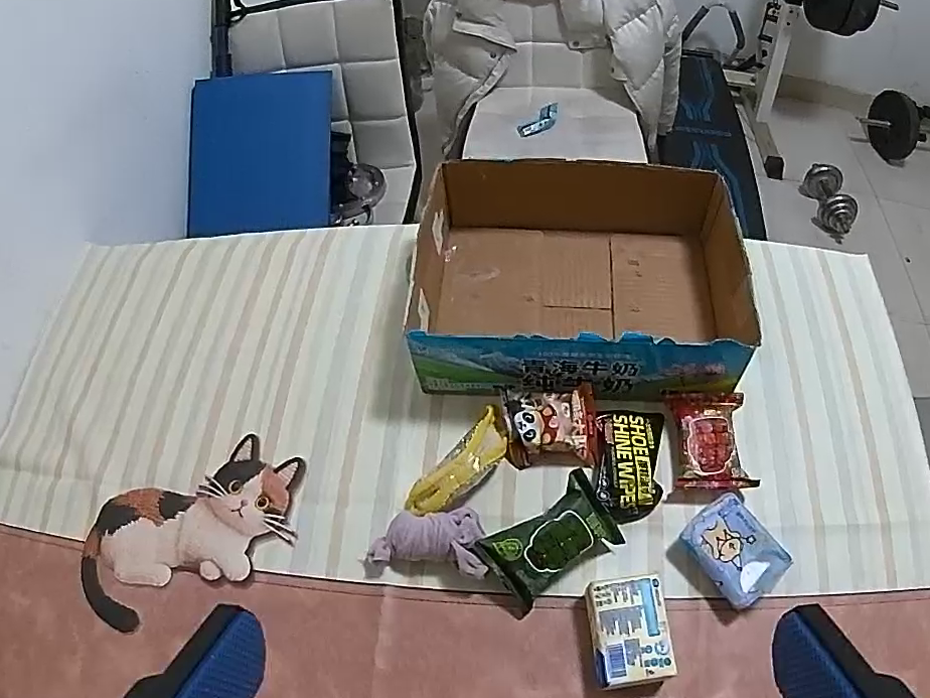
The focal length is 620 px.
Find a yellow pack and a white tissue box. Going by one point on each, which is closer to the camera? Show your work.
Yellow pack: pixel (458, 461), depth ~ 56.2 cm
White tissue box: pixel (630, 631), depth ~ 48.3 cm
Compare the depths: 48.3 < 56.2
Closer: white tissue box
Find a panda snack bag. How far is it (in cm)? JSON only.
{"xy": [549, 429], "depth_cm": 57.9}
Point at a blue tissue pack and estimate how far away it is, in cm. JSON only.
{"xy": [734, 554], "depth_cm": 52.3}
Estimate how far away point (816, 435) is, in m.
0.614
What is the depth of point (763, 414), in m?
0.627
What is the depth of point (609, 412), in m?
0.611
